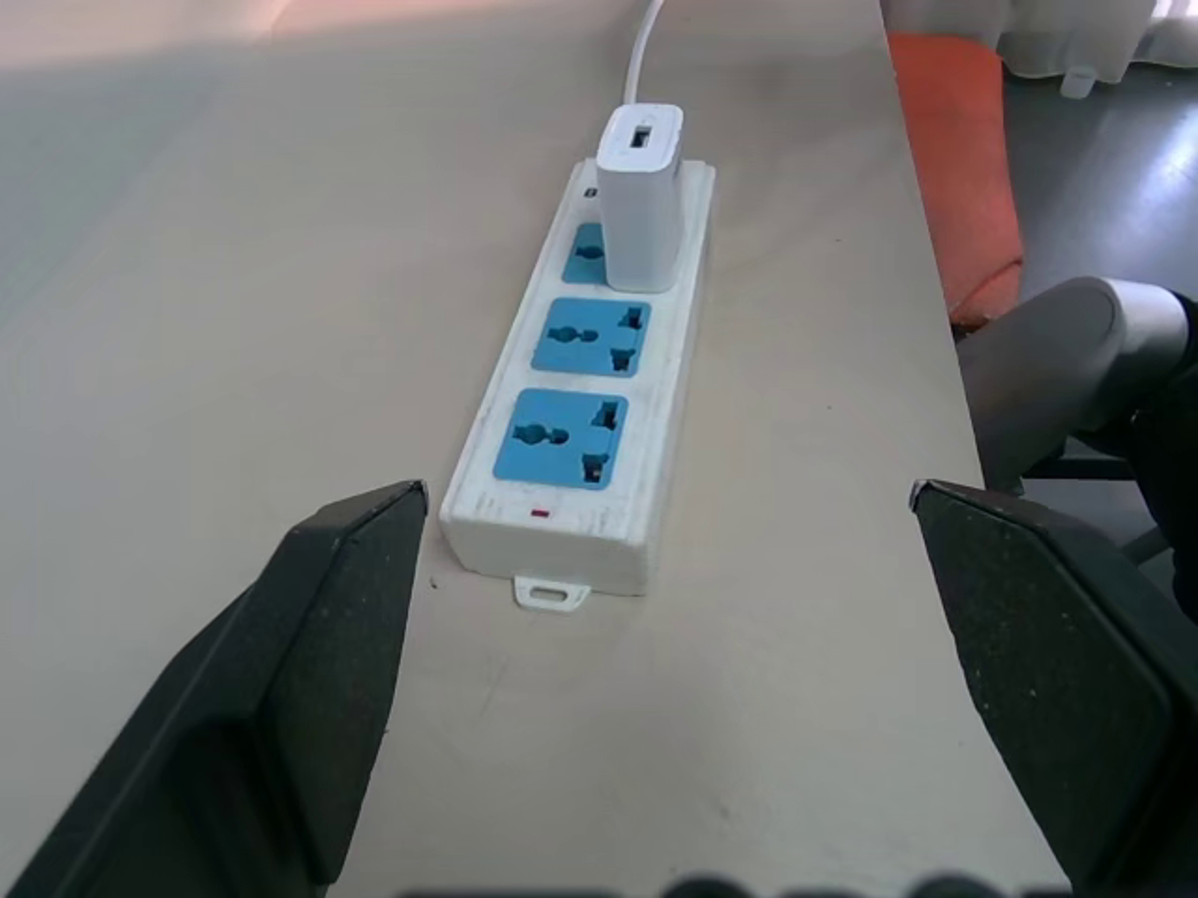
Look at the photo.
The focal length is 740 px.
Measured from the camera, what are the coordinates of the white charger along x right, y down, z forward? Please use millimetres. -> (11, -85, 214)
Express the location of the power strip relative to the camera as a 3D vector in millimetres, with the axes being x right, y down, z forward. -> (-13, 13, 203)
